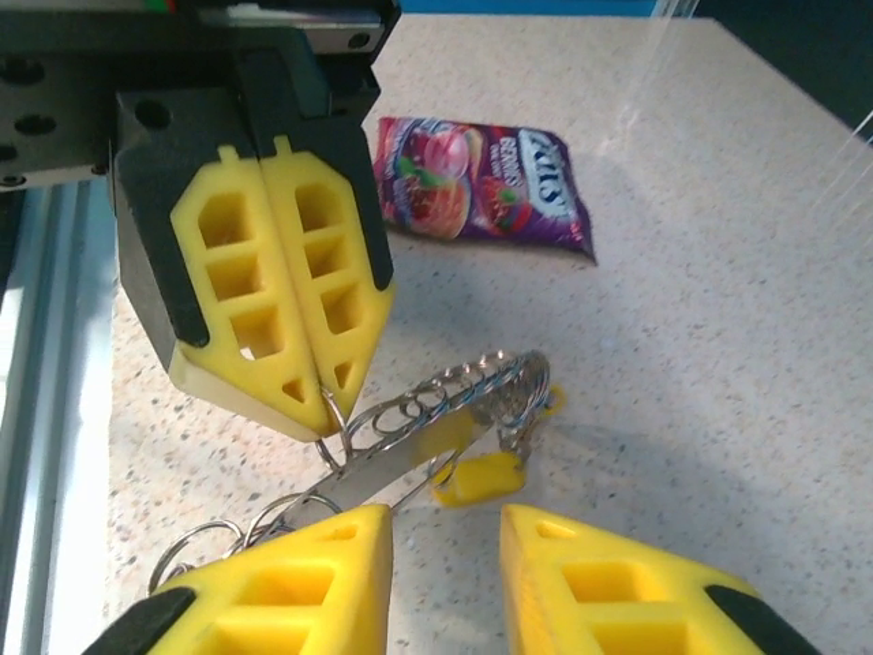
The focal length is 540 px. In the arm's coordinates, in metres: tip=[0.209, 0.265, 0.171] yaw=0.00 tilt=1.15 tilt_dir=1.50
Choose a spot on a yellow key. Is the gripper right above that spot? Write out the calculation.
Yellow key: at (478, 478)
Going straight down, the gripper lands: below the picture
Offset right in the picture ~ 0.039 m
Offset up in the picture ~ 0.073 m
Picture right, in the arm's axes = (cos(yaw), sin(yaw)) = (cos(0.00), sin(0.00)) = (1.000, 0.000)
Picture up, in the arm's axes = (-sin(yaw), cos(yaw)) = (0.000, 1.000)
Move = offset right * picture right + offset up * picture up = 0.039 * (1.000, 0.000) + 0.073 * (0.000, 1.000) = (0.039, 0.073) m
New position = tip + move = (0.209, 0.265) + (0.039, 0.073) = (0.248, 0.338) m
Length of the move = sqrt(0.039**2 + 0.073**2) = 0.083 m
Lined up (within 0.02 m)? 0.083 >= 0.02, so no
